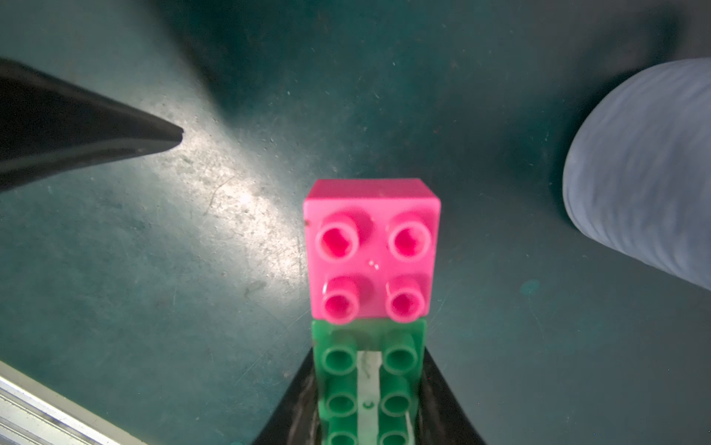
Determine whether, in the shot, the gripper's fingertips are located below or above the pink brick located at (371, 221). Below
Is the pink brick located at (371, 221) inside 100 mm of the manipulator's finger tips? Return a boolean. True
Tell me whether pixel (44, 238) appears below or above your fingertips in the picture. Above
